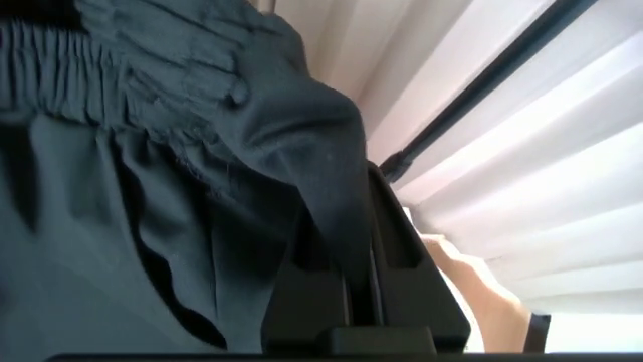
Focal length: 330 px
the depth at the spot at pixel (572,80) in centimeters? Format: JSON
Answer:
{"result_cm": 62.0}
camera to the spot at pixel (444,201) distance pls
In centimeters, please. Format: JSON
Answer:
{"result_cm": 113.8}
How far from the camera would you say the spot at pixel (516,320) is in centimeters? Format: JSON
Answer:
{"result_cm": 135.8}
what depth is the spot at pixel (451,208) at
In centimeters, please. Format: JSON
Answer:
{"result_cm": 114.7}
Nearer to camera: the spot at pixel (588,226), or the spot at pixel (487,302)? Format: JSON
Answer:
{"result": "spot at pixel (588,226)"}
I'd like the distance from the camera to the spot at pixel (485,296). In centimeters, please. Format: JSON
Answer:
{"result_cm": 135.4}
